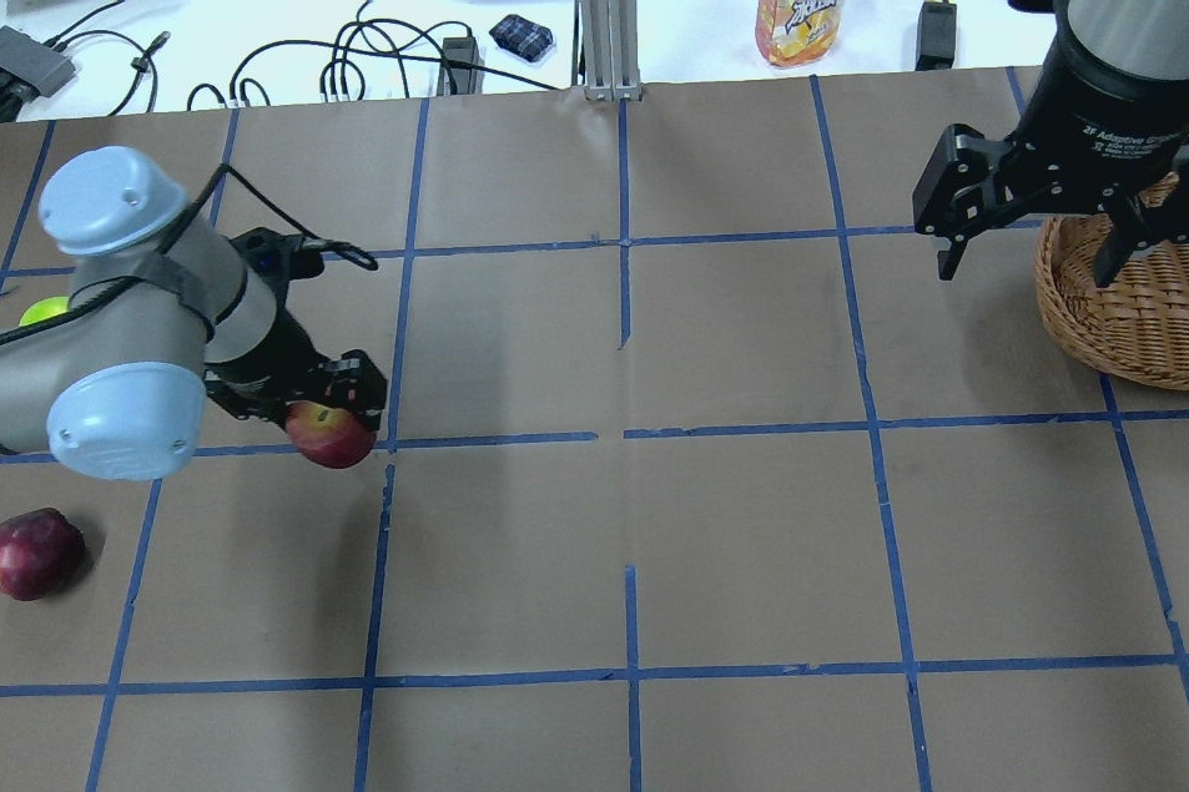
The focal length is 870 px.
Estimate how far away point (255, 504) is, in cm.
87.2
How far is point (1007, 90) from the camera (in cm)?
103.9
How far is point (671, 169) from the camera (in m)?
1.027
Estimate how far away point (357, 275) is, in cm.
98.2
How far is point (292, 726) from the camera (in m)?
0.778
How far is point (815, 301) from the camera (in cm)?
93.8
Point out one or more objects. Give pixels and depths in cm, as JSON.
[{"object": "dark red apple", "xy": [33, 555], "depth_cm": 79.5}, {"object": "orange juice bottle", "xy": [790, 34], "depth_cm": 113.8}, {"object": "aluminium frame post", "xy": [609, 28], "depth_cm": 97.2}, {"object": "dark blue pouch", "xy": [529, 40], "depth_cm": 120.4}, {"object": "black cable bundle", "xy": [449, 45], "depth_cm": 121.1}, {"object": "black power adapter", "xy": [462, 66], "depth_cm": 118.4}]
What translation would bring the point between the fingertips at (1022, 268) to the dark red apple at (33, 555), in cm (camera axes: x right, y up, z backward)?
-78.2, -20.9, -25.4
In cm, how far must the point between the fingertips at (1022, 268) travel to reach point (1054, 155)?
12.5
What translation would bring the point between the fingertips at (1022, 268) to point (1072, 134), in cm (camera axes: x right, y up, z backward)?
-3.8, 3.7, 13.0
